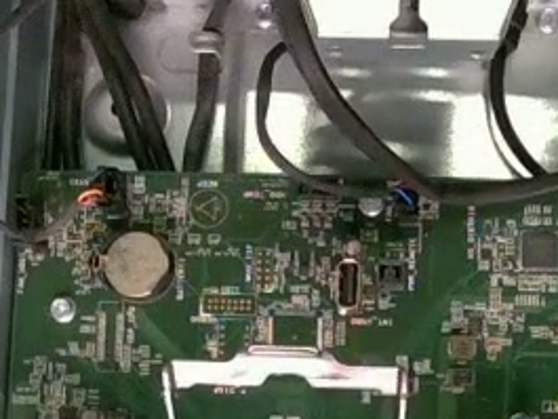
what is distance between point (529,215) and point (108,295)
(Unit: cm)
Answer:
13.2 centimeters
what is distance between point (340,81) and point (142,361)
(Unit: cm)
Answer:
11.1 centimeters
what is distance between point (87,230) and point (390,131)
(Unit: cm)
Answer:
10.2 centimeters
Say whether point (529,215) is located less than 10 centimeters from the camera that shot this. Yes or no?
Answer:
No
